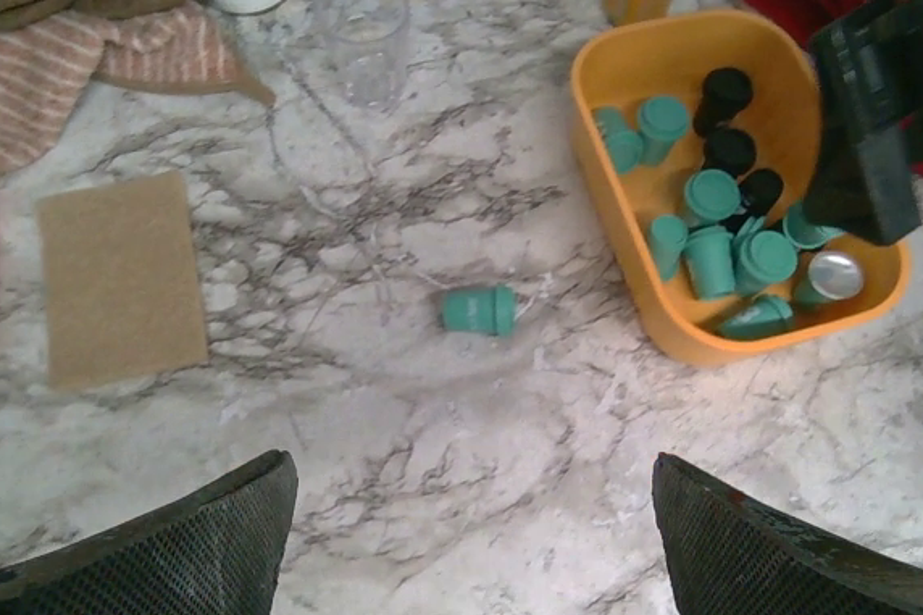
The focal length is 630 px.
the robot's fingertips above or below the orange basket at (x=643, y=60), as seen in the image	below
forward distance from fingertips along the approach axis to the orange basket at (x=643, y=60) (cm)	38.9
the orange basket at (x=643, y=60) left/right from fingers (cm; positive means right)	+12.5
